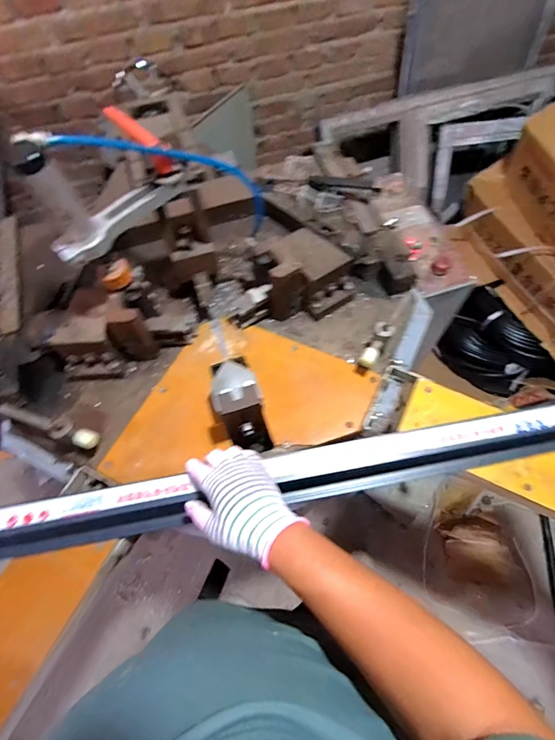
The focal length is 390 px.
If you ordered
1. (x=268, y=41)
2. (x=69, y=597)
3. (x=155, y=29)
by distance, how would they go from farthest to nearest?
(x=268, y=41)
(x=155, y=29)
(x=69, y=597)

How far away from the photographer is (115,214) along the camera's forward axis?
20.56 inches

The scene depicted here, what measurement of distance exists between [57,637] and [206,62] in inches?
63.59

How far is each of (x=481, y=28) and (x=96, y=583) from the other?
2086 millimetres

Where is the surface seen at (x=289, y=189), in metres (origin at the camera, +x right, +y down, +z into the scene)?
(0.024, -0.365, 0.780)

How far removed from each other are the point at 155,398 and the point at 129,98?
2.806ft

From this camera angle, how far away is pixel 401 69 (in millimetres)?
1466

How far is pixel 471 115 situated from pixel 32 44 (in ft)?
5.052

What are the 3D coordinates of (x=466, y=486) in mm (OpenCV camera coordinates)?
(718, 440, 1461)

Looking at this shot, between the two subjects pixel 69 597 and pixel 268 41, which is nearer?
pixel 69 597

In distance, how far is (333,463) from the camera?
53.0 cm

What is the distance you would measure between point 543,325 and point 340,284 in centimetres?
115.7

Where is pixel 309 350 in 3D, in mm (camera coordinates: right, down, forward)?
(57, -34, 684)

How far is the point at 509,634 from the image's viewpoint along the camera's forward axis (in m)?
1.305

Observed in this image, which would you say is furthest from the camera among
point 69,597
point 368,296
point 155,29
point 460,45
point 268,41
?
point 460,45

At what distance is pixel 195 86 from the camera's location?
4.452 feet

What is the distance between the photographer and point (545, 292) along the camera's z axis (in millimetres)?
1258

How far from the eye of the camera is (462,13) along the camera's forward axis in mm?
1386

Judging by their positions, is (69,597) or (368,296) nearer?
(69,597)

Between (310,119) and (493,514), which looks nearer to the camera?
(493,514)

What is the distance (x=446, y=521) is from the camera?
56.42 inches

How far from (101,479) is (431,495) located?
1221mm

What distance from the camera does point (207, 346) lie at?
0.690 meters
